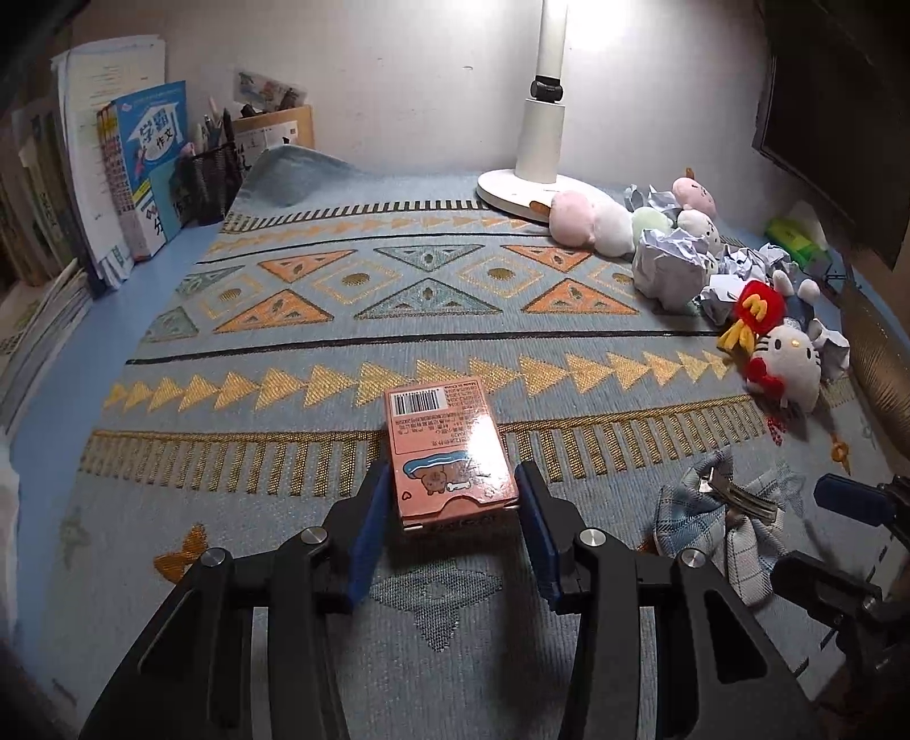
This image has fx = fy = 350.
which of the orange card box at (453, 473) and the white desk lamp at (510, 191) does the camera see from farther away white desk lamp
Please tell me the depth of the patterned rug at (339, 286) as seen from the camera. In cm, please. 21.9
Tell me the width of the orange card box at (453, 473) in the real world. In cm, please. 3.7
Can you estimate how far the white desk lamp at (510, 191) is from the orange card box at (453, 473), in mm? 304
